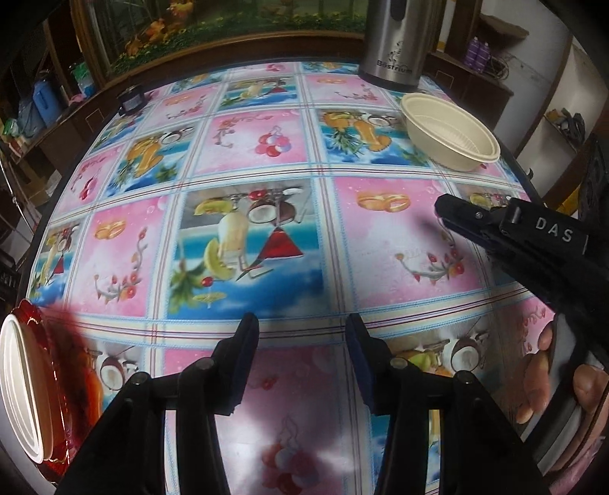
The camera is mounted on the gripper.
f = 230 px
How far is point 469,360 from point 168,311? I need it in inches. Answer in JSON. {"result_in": 9.2}
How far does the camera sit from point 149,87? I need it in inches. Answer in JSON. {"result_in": 14.4}
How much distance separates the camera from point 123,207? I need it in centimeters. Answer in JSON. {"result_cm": 20.0}
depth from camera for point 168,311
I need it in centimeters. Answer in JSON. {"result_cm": 15.4}
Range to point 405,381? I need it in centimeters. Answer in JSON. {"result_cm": 6.6}
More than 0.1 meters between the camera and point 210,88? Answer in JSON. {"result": true}
